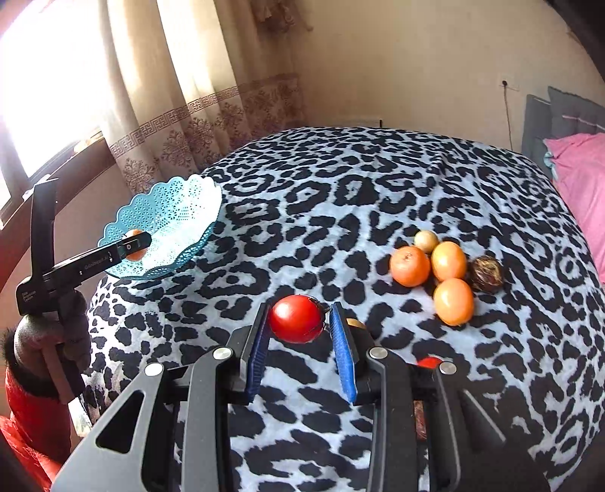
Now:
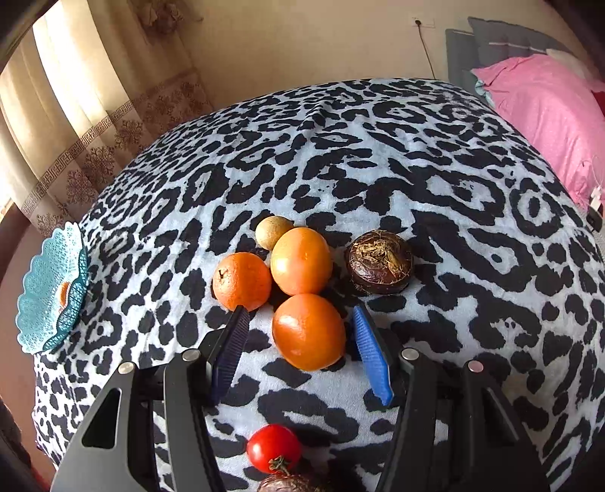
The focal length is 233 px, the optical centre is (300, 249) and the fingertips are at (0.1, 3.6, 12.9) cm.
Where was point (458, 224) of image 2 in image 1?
[525, 265]
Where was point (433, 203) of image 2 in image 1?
[513, 249]
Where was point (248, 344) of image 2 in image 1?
[407, 307]
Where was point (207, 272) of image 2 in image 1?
[370, 255]
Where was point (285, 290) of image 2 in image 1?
[440, 276]
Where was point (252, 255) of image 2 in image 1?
[421, 250]
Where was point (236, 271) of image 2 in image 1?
[418, 257]
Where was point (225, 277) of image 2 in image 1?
[410, 259]
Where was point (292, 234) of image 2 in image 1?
[449, 244]
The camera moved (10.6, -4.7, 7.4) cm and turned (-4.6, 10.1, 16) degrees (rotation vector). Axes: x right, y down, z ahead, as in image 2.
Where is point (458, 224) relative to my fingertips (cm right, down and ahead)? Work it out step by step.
Match in image 1: (525, 265)
Lens distortion: too large to triangulate
Depth by eye ≈ 14.5 cm
Right of the camera ≈ 11.8 cm
Down from the camera ≈ -1.9 cm
From the fingertips = (right, down, depth) − fingertips = (11.8, -1.9, 14.5) − (0.1, 3.6, 12.9) = (11.7, -5.5, 1.6) cm
Would closing now pinch that exact spot? no
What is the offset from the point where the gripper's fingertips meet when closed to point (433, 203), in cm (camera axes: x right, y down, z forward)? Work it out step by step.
Match in image 1: (513, 249)
Lens distortion: too large to triangulate
Depth by eye ≈ 15.9 cm
Right of the camera ≈ 10.4 cm
Down from the camera ≈ -3.6 cm
From the fingertips = (right, down, depth) − fingertips = (10.4, -3.6, 15.9) − (0.1, 3.6, 12.9) = (10.3, -7.2, 3.0) cm
Would closing now pinch that exact spot? no
